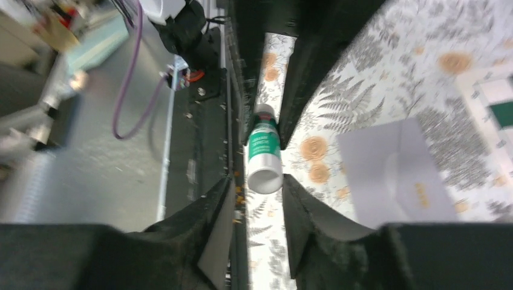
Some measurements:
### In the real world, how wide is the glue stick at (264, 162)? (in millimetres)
18 millimetres

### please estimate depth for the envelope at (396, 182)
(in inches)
13.2 inches

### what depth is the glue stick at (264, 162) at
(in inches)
5.3 inches

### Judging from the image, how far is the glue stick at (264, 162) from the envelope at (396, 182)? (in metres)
0.268 metres

